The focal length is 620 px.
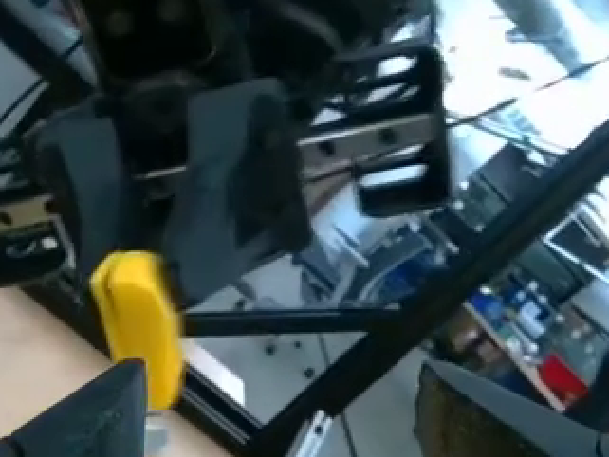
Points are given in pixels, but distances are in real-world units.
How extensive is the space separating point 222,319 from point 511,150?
4.087 metres

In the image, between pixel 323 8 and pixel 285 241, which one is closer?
pixel 285 241

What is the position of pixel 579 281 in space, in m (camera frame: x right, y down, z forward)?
(2.147, 0.434, 5.162)

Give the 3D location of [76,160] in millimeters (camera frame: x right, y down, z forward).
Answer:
(-73, -22, 190)

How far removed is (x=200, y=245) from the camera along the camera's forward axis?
15.8cm

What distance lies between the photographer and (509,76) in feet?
14.120

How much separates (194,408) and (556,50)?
13.643 feet

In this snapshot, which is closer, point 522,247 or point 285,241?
point 285,241

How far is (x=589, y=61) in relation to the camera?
416.0 cm

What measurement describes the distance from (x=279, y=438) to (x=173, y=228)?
549 mm

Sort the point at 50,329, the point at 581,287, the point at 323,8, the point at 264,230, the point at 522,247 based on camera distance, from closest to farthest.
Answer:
the point at 264,230 < the point at 323,8 < the point at 50,329 < the point at 522,247 < the point at 581,287

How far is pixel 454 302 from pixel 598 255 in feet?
15.753

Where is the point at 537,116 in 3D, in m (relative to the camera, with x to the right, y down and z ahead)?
(1.513, -0.727, 4.346)

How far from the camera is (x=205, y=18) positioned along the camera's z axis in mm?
216

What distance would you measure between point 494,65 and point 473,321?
7.624ft

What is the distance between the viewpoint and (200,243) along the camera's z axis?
0.158m

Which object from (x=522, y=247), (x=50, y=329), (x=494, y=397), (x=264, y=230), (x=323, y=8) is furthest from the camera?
(x=522, y=247)

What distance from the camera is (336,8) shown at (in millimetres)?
268

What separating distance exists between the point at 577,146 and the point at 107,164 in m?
0.535

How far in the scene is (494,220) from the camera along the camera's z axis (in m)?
0.626

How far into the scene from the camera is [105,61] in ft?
0.720

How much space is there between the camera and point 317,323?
624mm

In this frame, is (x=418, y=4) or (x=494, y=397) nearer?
(x=494, y=397)
